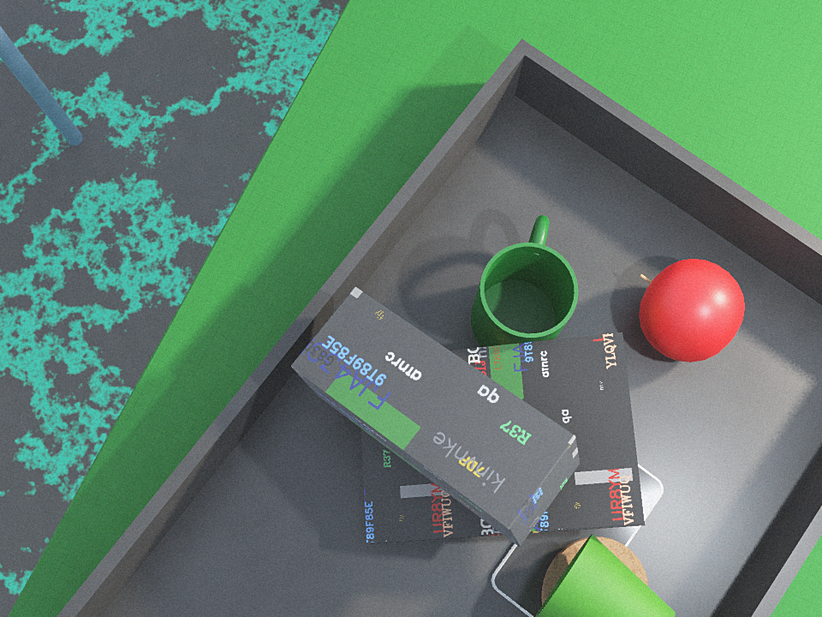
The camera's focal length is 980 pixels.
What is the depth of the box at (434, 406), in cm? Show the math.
Actual size ≈ 19.8 cm
Opposite edges: (325, 324), (555, 497)
Size in the image = √((555 - 325)² + (497 - 324)²) = 288 px
Distance = focal length · actual size / size in the image = 980 · 19.8 / 288 = 67.4 cm
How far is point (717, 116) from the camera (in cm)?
86.5
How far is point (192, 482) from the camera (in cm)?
73.5
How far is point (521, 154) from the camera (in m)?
0.85
